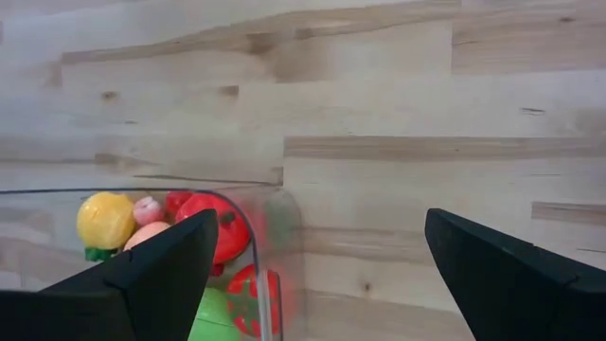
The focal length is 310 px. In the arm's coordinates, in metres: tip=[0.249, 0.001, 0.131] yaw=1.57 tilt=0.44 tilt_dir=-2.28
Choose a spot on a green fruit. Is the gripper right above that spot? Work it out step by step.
Green fruit: pixel (213, 327)
Going straight down, the gripper lands at: (377, 180)
Gap right in the image ≈ -0.121 m
Gap up in the image ≈ -0.119 m
Image right, in the arm's axes = (cos(yaw), sin(yaw)) = (cos(1.57), sin(1.57)) = (0.001, 1.000)
Image up, in the arm's axes = (-sin(yaw), cos(yaw)) = (-1.000, 0.001)
Move = gap right * image right + gap up * image up = -0.121 * (0.001, 1.000) + (-0.119) * (-1.000, 0.001) = (0.119, -0.121) m
Goal = tip + move = (0.249, 0.001) + (0.119, -0.121) = (0.368, -0.120) m
Length of the move = sqrt(0.119^2 + (-0.121)^2) = 0.170 m
Lined up (within 0.02 m)? 0.170 >= 0.02, so no
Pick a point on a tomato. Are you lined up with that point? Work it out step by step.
Tomato: pixel (234, 235)
Going straight down, the gripper lands at: (377, 180)
Gap right in the image ≈ -0.100 m
Gap up in the image ≈ -0.041 m
Image right, in the arm's axes = (cos(yaw), sin(yaw)) = (cos(1.57), sin(1.57)) = (0.001, 1.000)
Image up, in the arm's axes = (-sin(yaw), cos(yaw)) = (-1.000, 0.001)
Move = gap right * image right + gap up * image up = -0.100 * (0.001, 1.000) + (-0.041) * (-1.000, 0.001) = (0.041, -0.100) m
Goal = tip + move = (0.249, 0.001) + (0.041, -0.100) = (0.290, -0.099) m
Length of the move = sqrt(0.041^2 + (-0.100)^2) = 0.108 m
Lined up (within 0.02 m)? 0.108 >= 0.02, so no
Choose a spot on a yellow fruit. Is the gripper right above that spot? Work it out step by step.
Yellow fruit: pixel (106, 219)
Going straight down, the gripper lands at: (377, 180)
Gap right in the image ≈ -0.232 m
Gap up in the image ≈ -0.040 m
Image right, in the arm's axes = (cos(yaw), sin(yaw)) = (cos(1.57), sin(1.57)) = (0.001, 1.000)
Image up, in the arm's axes = (-sin(yaw), cos(yaw)) = (-1.000, 0.001)
Move = gap right * image right + gap up * image up = -0.232 * (0.001, 1.000) + (-0.040) * (-1.000, 0.001) = (0.040, -0.232) m
Goal = tip + move = (0.249, 0.001) + (0.040, -0.232) = (0.289, -0.231) m
Length of the move = sqrt(0.040^2 + (-0.232)^2) = 0.235 m
Lined up (within 0.02 m)? 0.235 >= 0.02, so no
